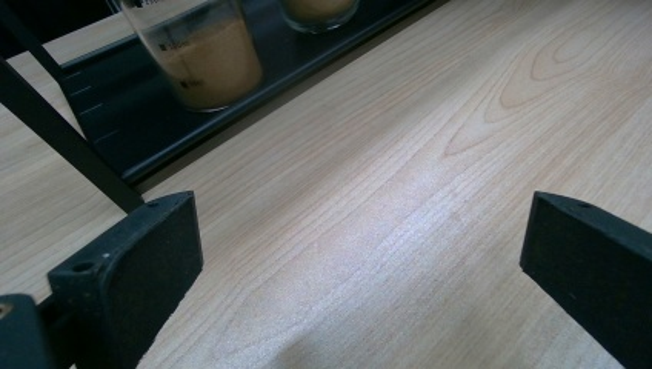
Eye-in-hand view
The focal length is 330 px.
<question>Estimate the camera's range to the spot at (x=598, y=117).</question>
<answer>That's 198 millimetres.</answer>
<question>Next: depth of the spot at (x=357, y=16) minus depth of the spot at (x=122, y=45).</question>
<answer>Depth difference is -67 millimetres.</answer>
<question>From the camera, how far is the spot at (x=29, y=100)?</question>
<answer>Roughly 157 millimetres from the viewpoint.</answer>
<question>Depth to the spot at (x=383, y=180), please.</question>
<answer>The depth is 199 millimetres.</answer>
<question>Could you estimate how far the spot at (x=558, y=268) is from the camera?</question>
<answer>Close to 77 millimetres.</answer>
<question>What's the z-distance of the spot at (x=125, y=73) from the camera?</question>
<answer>Close to 339 millimetres.</answer>
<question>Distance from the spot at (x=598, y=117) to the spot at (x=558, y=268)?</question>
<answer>About 174 millimetres, straight-line.</answer>
